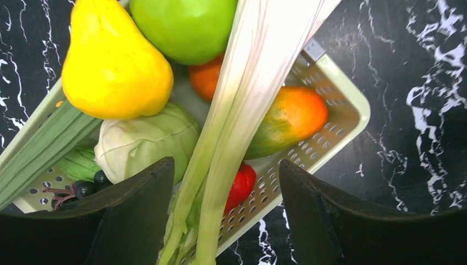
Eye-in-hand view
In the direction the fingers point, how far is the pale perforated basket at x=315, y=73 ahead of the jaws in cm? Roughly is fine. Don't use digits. Eight centimetres.
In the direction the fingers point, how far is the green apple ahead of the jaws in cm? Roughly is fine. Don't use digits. Seven centimetres.
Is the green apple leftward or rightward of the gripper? Left.
